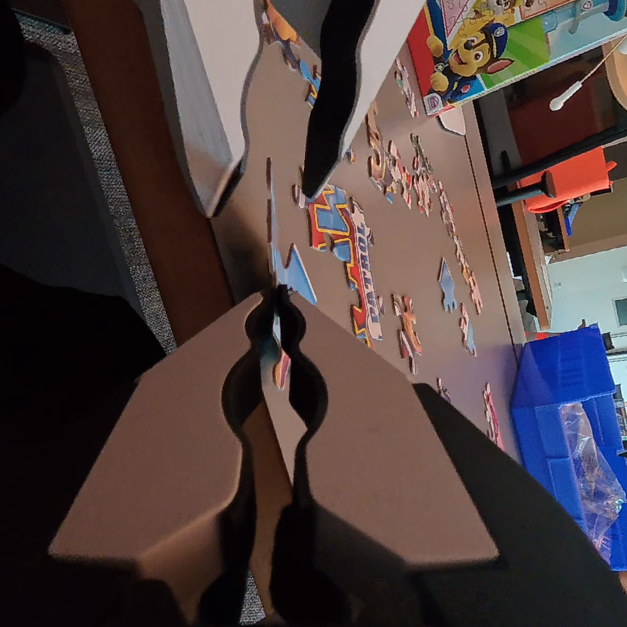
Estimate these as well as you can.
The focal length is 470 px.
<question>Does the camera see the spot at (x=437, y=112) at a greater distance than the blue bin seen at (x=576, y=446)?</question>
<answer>Nope.</answer>
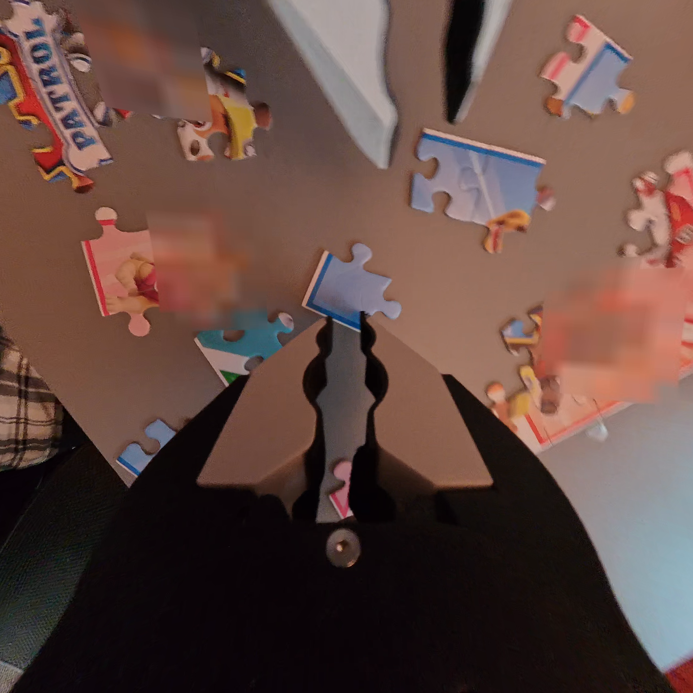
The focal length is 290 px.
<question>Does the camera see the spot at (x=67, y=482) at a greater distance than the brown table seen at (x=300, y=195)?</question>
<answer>Yep.</answer>
